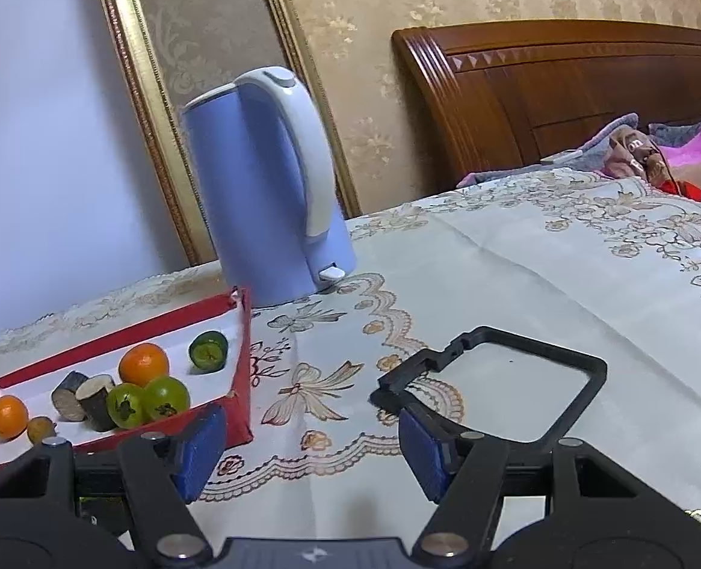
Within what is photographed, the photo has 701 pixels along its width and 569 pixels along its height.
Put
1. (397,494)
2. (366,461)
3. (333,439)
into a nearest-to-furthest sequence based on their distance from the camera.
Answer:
(397,494), (366,461), (333,439)

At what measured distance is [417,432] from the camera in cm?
10.9

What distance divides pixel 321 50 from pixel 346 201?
384 mm

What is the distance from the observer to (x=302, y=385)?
29.7 centimetres

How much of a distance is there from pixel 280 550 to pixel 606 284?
328 millimetres

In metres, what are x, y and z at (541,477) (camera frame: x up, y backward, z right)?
(-0.039, -0.081, 0.040)

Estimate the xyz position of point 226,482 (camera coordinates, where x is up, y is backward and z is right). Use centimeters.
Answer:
(-10.9, -22.4, -6.7)

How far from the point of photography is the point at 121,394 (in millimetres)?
284

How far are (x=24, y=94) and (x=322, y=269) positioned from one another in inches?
38.58

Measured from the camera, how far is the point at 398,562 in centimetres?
5.2

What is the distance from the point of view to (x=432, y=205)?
2.210ft

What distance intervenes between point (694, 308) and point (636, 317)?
0.157ft

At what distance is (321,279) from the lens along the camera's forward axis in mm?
456

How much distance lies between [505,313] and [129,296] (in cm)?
61.1

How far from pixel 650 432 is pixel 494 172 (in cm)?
92.2

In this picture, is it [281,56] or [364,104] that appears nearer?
[281,56]

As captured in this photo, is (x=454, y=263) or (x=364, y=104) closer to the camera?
(x=454, y=263)

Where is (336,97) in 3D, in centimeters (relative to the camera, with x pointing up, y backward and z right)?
(45.4, -102.8, -2.9)

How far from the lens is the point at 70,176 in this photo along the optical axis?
0.924 meters

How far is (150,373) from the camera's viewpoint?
0.335 metres

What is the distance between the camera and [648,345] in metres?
0.227

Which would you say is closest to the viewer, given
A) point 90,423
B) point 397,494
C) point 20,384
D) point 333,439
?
point 397,494

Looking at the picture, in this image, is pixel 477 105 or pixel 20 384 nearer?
pixel 20 384
